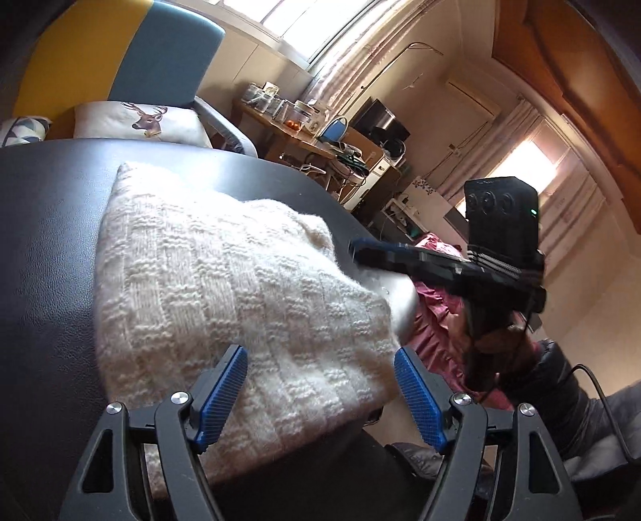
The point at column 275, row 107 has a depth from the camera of 106 centimetres.
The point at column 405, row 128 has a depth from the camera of 238 centimetres.
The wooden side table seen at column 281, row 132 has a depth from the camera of 97 centimetres.
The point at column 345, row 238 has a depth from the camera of 52 centimetres.
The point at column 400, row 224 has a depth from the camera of 257 centimetres.
